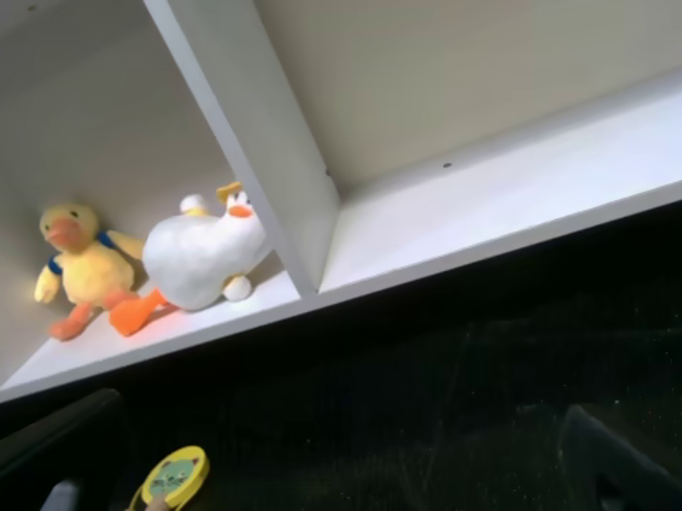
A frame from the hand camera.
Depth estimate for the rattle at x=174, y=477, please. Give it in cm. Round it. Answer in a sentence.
The rattle at x=174, y=477 sits about 34 cm away.

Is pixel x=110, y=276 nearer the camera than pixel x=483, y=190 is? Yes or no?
no

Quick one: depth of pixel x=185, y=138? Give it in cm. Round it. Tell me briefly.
Roughly 45 cm from the viewpoint.

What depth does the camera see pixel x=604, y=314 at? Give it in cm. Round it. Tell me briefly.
Estimated at 33 cm.

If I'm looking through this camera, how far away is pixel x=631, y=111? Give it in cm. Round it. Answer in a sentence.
I'd estimate 38 cm.

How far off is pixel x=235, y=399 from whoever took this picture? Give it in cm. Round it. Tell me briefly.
Around 42 cm.

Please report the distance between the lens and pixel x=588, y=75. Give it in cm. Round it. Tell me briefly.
Looks like 43 cm.

